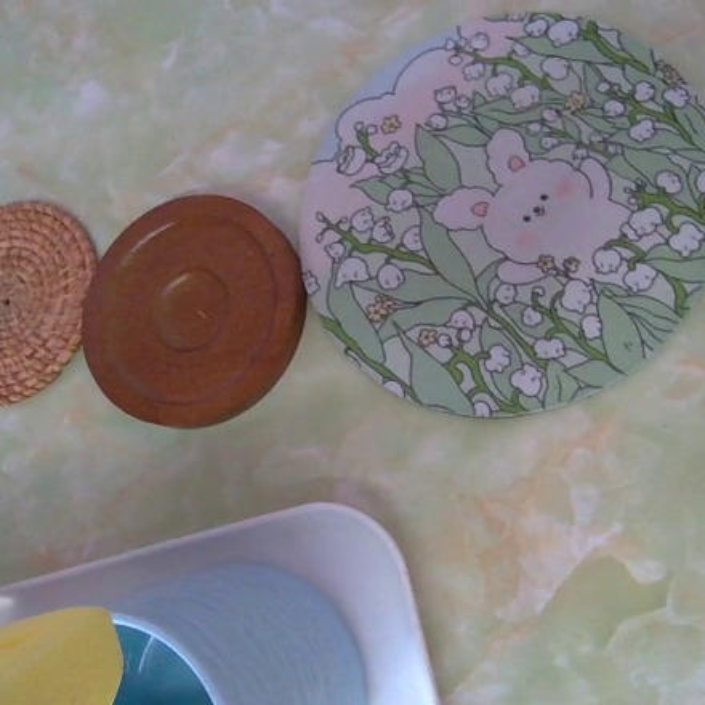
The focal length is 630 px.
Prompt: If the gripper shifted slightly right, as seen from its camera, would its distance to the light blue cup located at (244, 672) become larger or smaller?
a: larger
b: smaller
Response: a: larger

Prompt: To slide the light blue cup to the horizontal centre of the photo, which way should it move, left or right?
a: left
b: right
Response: b: right

